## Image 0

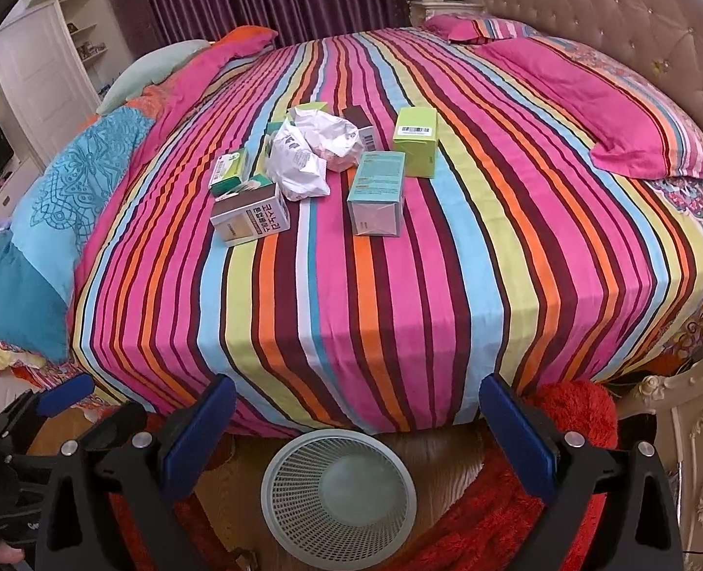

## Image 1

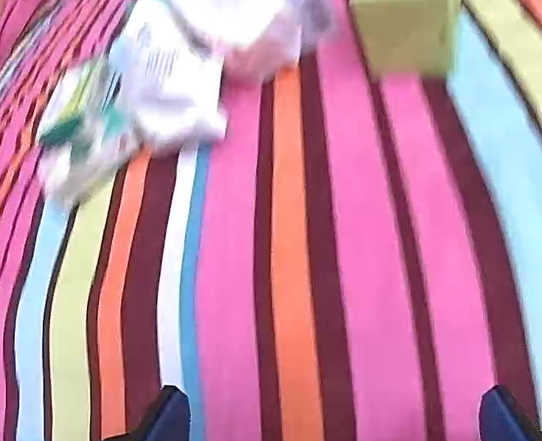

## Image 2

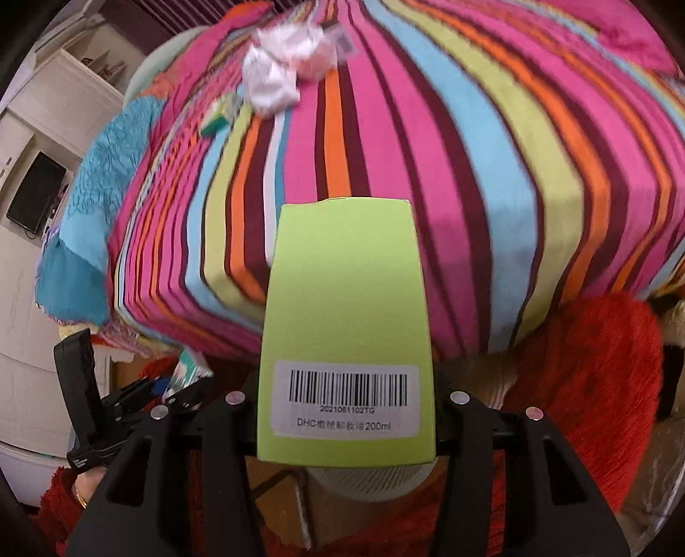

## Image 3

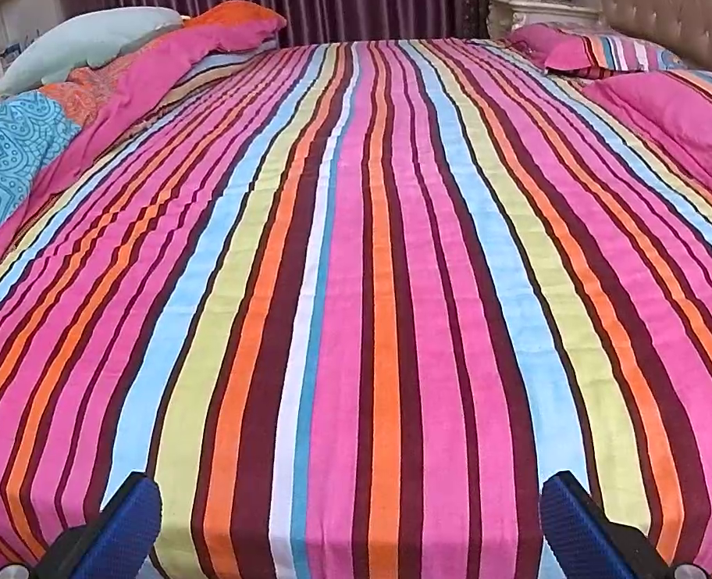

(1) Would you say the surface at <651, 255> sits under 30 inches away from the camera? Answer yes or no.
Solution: yes
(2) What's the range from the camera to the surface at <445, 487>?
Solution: Depth: 9.7 inches.
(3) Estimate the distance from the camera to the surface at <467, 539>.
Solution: About 8.9 inches.
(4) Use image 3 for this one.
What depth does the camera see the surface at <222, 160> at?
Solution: That's 25.4 inches.
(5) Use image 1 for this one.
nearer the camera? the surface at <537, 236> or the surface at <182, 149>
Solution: Should be the surface at <537, 236>.
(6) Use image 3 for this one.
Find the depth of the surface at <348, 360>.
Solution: 12.7 inches or so.
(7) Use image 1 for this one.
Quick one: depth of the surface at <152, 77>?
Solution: 9.2 inches.
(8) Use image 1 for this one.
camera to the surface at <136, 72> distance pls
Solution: Somewhere near 9.5 inches.
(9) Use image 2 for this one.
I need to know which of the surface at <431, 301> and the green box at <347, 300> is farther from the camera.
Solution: I think the surface at <431, 301>.
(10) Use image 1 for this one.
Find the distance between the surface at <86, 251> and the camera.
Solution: 10.0 inches.
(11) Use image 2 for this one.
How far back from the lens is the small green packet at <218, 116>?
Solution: The depth is 10.9 inches.
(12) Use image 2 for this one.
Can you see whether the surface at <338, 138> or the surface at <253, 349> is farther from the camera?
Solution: I think the surface at <253, 349>.
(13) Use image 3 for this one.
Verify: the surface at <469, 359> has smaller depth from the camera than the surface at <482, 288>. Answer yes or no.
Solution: yes
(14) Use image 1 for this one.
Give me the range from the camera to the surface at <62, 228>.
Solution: It's about 11.0 inches away.
